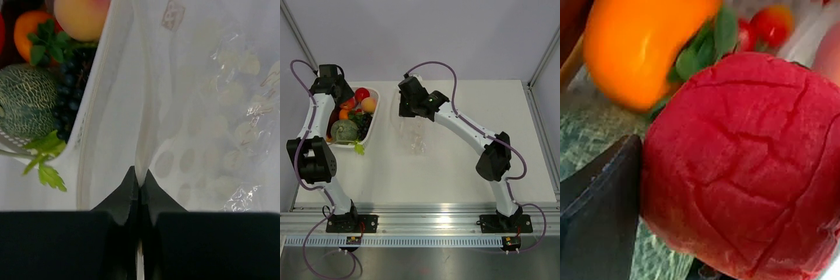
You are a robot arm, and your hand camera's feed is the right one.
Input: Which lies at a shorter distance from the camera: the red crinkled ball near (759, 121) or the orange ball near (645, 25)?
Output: red crinkled ball
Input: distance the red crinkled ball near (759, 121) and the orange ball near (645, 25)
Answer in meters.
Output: 0.13
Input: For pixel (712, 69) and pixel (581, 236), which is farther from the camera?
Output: pixel (712, 69)
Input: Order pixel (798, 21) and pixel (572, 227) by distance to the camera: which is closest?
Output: pixel (572, 227)
